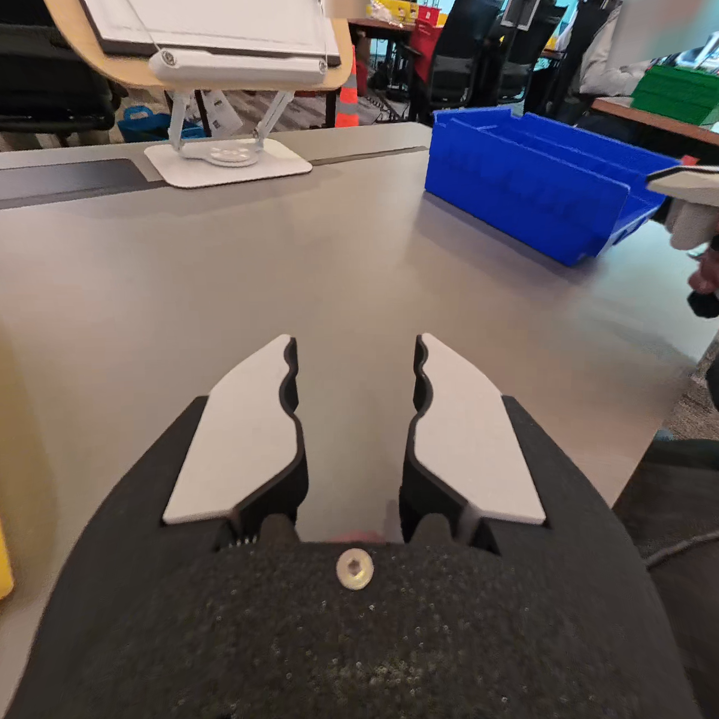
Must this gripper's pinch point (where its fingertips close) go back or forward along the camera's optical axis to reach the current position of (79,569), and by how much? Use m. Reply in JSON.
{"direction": "back", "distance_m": 0.091}

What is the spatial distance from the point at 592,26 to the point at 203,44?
80.55 inches

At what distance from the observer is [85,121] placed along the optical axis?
3.979 ft

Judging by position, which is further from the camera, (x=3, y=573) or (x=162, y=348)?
(x=162, y=348)

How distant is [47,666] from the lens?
0.042 m

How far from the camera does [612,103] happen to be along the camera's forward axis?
125.1 centimetres

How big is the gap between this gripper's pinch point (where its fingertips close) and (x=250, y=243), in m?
0.273

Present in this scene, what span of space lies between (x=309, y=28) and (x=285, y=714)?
23.33 inches

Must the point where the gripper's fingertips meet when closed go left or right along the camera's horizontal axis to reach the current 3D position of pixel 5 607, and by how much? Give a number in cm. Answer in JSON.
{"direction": "left", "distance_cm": 16.1}

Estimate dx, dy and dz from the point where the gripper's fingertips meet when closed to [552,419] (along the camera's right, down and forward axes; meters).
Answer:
(0.155, 0.058, 0.097)

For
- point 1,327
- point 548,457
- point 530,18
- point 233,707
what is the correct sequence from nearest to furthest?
point 233,707 → point 548,457 → point 1,327 → point 530,18

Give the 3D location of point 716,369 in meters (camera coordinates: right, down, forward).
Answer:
(0.348, 0.010, 0.294)

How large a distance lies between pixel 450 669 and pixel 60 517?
216mm

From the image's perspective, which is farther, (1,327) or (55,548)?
(1,327)

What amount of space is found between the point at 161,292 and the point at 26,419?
13.7cm

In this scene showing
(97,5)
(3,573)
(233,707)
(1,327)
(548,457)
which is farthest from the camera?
(97,5)

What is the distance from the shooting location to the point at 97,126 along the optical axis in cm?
122.7

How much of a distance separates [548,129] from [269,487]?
692 mm

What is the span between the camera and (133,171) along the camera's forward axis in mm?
431

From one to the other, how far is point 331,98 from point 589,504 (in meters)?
3.319

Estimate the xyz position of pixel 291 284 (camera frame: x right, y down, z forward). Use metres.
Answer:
(-0.071, -0.077, 0.311)

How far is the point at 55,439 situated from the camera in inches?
7.38

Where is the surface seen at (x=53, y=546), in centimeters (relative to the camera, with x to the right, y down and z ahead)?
(-15.6, 9.5, 15.4)

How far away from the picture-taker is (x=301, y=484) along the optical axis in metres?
0.073

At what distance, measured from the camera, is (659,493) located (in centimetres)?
21.0

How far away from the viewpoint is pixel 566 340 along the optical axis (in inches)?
11.97

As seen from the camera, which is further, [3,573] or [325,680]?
[3,573]
